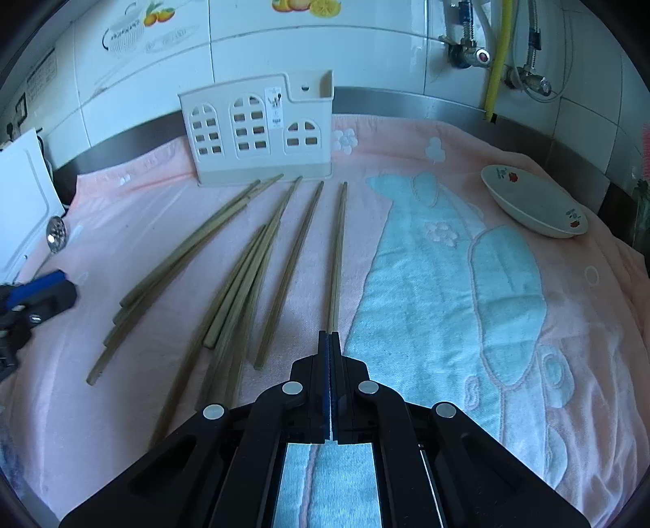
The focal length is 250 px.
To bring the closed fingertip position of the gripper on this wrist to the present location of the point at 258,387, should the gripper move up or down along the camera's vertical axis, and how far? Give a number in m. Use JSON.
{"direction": "down", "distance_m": 0.027}

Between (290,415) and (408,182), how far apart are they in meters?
0.32

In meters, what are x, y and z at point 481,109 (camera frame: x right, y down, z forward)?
(0.265, -0.282, 0.288)

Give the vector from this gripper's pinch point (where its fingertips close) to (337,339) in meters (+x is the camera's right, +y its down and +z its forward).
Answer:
(0.005, -0.007, -0.013)

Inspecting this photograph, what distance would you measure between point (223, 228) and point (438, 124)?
1.123 feet

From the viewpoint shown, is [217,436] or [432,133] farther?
[432,133]

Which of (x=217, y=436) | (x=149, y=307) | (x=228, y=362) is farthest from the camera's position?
(x=149, y=307)

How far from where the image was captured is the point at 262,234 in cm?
21.8

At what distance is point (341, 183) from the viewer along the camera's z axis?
11.66 inches

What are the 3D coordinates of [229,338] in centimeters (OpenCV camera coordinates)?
(-6.0, 3.9, 14.8)

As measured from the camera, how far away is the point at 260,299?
0.17 meters

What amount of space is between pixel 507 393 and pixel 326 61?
17.15 inches

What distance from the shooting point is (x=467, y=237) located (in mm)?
224

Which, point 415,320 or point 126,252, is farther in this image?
point 126,252

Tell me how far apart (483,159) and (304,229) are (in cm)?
32.3

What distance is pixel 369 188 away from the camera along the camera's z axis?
0.29m

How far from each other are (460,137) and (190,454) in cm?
45.0

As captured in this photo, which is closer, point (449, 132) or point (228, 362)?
point (228, 362)

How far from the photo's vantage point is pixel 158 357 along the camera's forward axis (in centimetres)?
13.7

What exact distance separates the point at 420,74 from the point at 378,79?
7.0 centimetres

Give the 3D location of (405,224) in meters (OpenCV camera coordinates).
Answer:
(0.081, -0.051, 0.235)

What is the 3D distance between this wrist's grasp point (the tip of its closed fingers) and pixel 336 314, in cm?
3.6

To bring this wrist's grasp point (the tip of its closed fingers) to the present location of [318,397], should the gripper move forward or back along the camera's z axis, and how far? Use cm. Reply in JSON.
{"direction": "back", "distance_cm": 5.3}

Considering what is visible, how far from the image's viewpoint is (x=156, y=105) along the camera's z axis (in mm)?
283

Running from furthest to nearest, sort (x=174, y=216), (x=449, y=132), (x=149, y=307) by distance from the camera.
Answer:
(x=449, y=132), (x=174, y=216), (x=149, y=307)

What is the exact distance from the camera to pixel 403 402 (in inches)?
2.66

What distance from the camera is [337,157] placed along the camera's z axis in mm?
347
